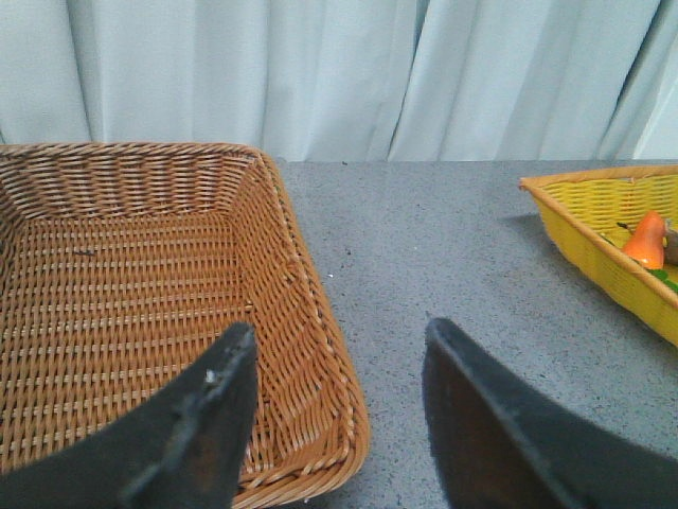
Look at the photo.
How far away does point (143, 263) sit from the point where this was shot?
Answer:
42 cm
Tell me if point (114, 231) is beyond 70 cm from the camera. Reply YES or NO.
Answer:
NO
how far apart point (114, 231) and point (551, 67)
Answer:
55 cm
